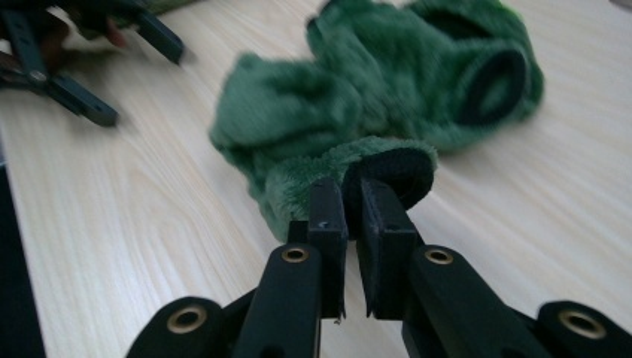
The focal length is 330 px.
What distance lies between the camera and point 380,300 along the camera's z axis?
0.248 ft

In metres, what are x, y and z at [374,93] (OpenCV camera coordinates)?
(0.036, -0.051, 0.194)

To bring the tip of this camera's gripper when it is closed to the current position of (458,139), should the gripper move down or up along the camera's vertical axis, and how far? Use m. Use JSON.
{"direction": "up", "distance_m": 0.029}

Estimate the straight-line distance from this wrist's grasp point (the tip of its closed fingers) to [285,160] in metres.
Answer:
0.069

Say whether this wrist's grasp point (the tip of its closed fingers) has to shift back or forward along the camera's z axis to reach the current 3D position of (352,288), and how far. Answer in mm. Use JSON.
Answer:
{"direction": "forward", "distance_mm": 53}

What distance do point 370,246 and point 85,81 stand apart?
31.1 centimetres

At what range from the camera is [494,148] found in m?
0.210

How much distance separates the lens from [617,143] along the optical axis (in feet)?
0.675

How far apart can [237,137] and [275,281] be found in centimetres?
12.1

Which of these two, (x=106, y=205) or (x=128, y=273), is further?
(x=106, y=205)

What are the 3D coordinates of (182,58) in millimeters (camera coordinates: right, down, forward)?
(-119, -108, 290)

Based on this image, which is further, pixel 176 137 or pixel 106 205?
pixel 176 137

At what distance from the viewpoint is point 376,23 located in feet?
0.735

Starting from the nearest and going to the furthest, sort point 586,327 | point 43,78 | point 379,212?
point 586,327
point 379,212
point 43,78

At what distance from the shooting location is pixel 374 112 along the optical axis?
0.195 m

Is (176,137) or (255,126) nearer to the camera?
(255,126)

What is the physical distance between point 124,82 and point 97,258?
164mm

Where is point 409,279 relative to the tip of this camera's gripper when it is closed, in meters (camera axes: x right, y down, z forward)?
(0.012, 0.016, -0.041)

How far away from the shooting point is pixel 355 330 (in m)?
0.153

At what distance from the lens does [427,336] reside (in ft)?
0.214

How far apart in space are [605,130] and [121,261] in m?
0.312

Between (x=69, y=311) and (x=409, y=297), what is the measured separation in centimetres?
18.0

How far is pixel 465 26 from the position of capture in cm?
24.3

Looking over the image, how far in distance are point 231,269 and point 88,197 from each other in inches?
4.45

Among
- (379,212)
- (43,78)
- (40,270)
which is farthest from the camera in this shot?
(43,78)

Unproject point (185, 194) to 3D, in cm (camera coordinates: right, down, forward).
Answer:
(-8.1, 1.0, 20.3)

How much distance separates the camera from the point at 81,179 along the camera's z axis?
0.217 metres
